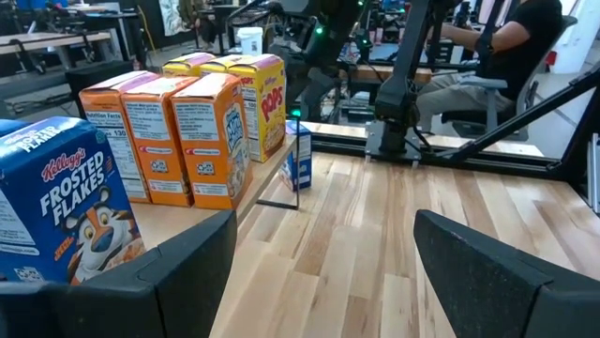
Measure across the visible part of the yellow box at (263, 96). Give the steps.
Physical span ≈ 13.0 cm
Edge pixels: (253, 57), (277, 150)
Span in pixels = √((277 − 253)² + (150 − 57)²) = 96 px
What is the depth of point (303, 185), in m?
0.618
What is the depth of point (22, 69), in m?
3.071
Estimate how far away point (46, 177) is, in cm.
17.0
